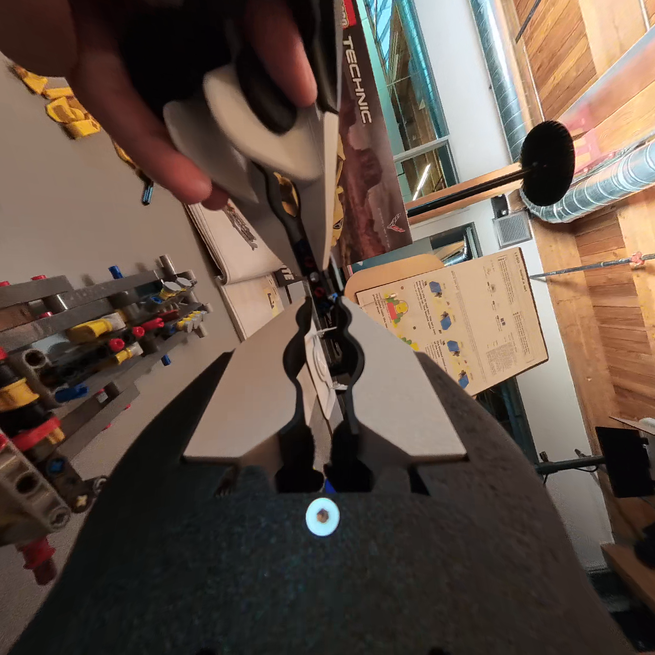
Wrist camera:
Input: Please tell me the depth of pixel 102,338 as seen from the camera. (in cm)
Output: About 12.8 centimetres from the camera.
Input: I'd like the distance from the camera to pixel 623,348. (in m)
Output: 3.158 metres from the camera.
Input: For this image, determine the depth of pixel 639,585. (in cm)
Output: Looks like 315.1 centimetres.
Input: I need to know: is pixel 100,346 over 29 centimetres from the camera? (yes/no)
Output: no
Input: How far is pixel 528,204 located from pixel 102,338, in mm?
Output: My estimate is 3781 millimetres.
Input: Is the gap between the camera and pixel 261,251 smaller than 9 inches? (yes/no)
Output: no
